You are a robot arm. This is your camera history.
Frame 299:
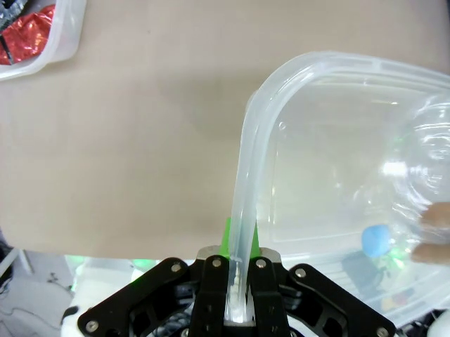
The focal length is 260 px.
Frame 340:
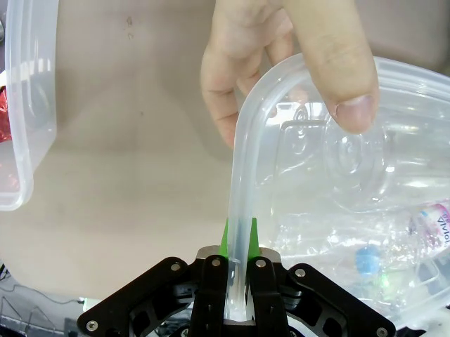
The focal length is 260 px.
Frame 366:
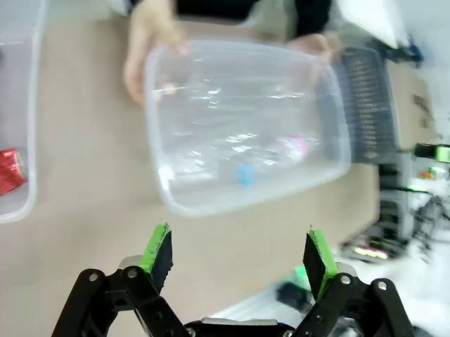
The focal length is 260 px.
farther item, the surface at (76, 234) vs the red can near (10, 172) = The surface at (76, 234)
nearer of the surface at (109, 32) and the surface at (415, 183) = The surface at (109, 32)
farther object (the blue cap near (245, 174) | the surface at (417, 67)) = The surface at (417, 67)
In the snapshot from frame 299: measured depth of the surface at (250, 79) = 0.31 m
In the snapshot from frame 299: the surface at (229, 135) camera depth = 0.34 m
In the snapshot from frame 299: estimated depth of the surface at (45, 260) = 1.38 m
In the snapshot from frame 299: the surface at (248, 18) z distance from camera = 0.29 m
